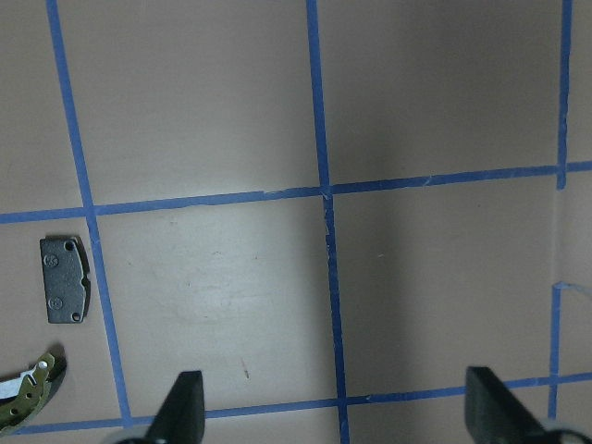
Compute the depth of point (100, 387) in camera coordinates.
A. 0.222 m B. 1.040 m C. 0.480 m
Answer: C. 0.480 m
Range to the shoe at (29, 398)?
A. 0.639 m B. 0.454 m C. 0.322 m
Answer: B. 0.454 m
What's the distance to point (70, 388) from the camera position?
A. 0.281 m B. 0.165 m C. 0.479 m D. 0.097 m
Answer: C. 0.479 m
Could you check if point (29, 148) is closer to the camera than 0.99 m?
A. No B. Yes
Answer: B. Yes
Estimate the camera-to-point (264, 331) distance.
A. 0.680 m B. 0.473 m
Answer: B. 0.473 m
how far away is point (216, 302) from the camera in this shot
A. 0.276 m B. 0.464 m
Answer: B. 0.464 m
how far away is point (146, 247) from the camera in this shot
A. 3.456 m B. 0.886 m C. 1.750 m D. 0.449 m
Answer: D. 0.449 m
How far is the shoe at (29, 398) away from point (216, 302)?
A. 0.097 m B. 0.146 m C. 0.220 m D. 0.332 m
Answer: C. 0.220 m
